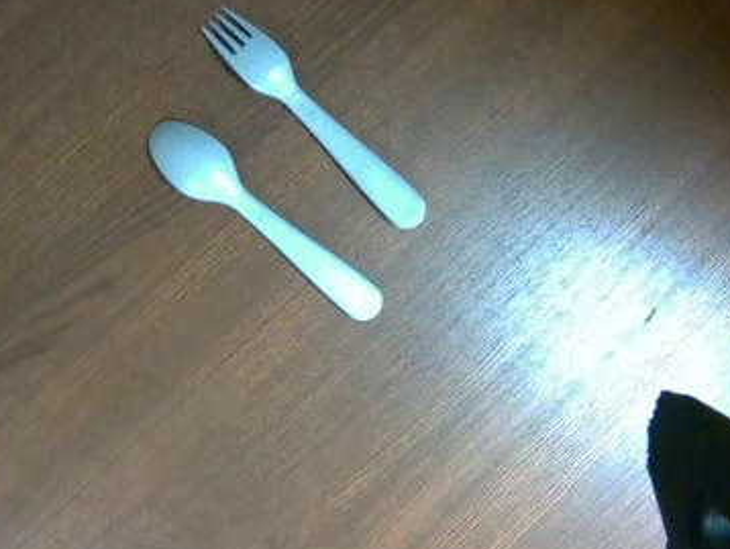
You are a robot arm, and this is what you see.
### Along the approach direction, how far is the white spoon at pixel [190, 156] past the fingertips?
Options: 0.58 meters | 0.17 meters | 0.26 meters | 0.38 meters
0.26 meters

### What's the remaining forward stroke to the fork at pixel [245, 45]?
Options: 0.07 meters | 0.17 meters | 0.11 meters | 0.28 meters
0.28 meters

### Looking at the gripper, is the fork off to its left or its right?
Options: left | right
left

